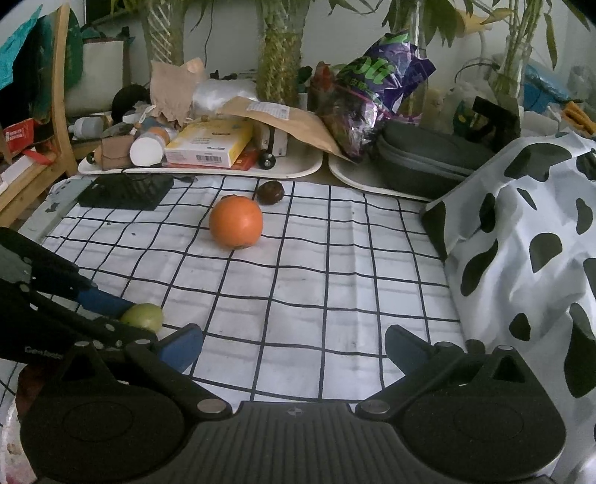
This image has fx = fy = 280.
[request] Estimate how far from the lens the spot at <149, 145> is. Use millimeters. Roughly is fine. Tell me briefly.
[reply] Depth: 340 mm.
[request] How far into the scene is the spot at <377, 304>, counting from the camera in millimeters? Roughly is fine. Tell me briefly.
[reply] Estimated at 236 mm.
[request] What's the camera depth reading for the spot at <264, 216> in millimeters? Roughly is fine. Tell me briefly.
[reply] It's 309 mm away.
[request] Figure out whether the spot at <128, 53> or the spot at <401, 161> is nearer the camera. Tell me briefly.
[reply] The spot at <401, 161> sits closer.
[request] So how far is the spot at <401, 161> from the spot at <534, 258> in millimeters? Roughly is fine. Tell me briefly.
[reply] Best guess: 190 mm.
